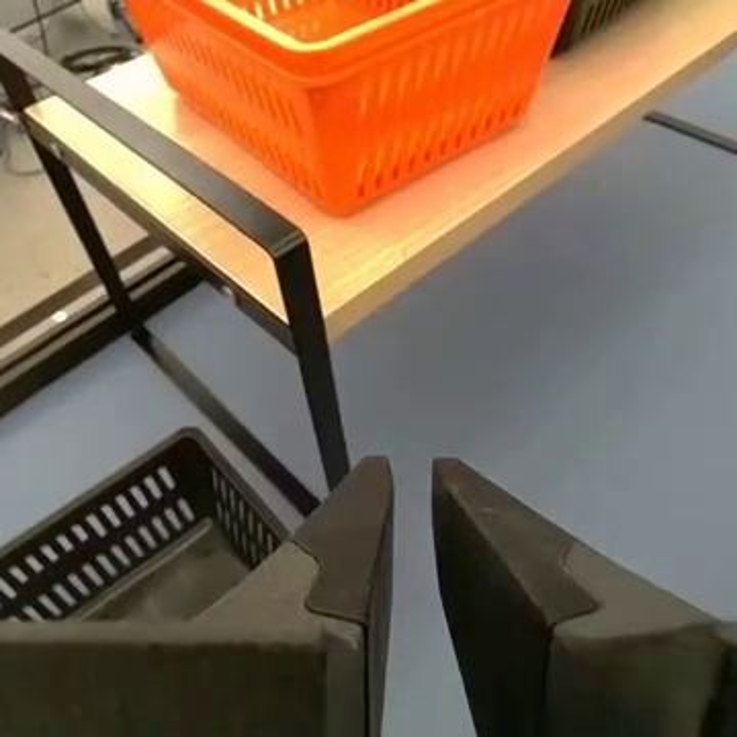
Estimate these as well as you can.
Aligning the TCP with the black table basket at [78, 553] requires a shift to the left.
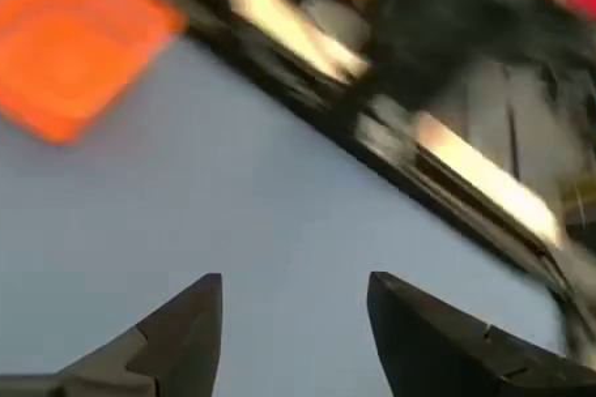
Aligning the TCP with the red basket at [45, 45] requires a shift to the left.
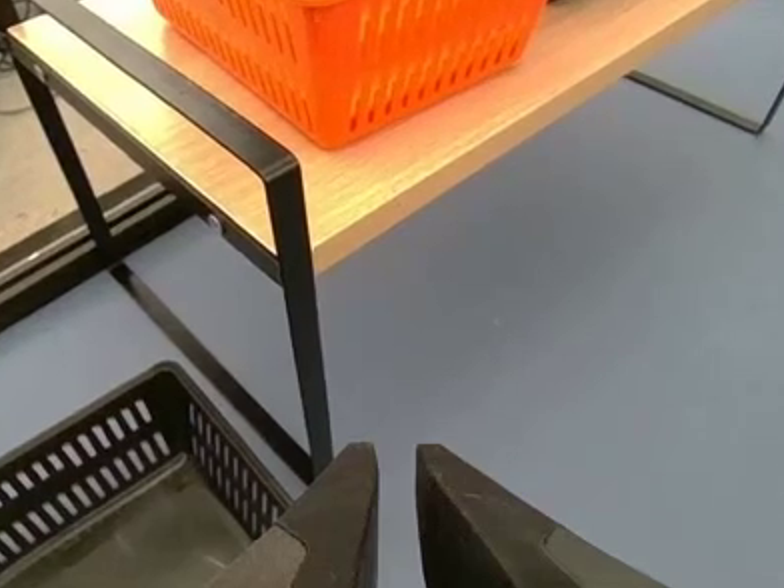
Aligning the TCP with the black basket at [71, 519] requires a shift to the left.
